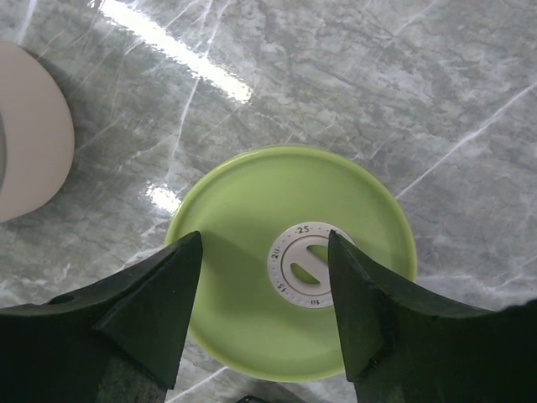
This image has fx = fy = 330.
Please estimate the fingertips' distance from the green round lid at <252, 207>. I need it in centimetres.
roughly 1.6 centimetres
